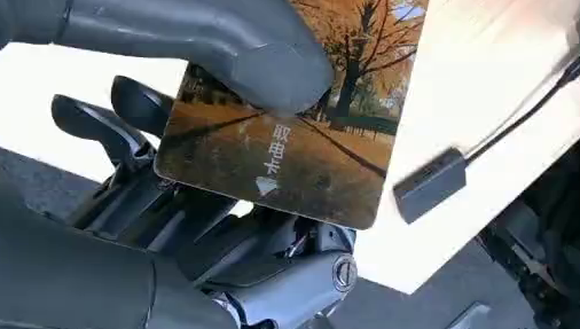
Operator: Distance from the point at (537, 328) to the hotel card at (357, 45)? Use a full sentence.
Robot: The vector from the hotel card at (357, 45) to the point at (537, 328) has a length of 2050 mm.
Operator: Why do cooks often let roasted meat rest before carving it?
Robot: Resting helps the meat keep more of its juices when it is cut.
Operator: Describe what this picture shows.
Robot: Dark robotic hands hold a card printed with an autumn tree scene above a bright white surface, with a small dark device on a cable nearby.
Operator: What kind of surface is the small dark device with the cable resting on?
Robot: It is resting on a bright, white or pale flat surface.
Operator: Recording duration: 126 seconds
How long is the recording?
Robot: 126 seconds
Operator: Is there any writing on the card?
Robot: Yes, there is.
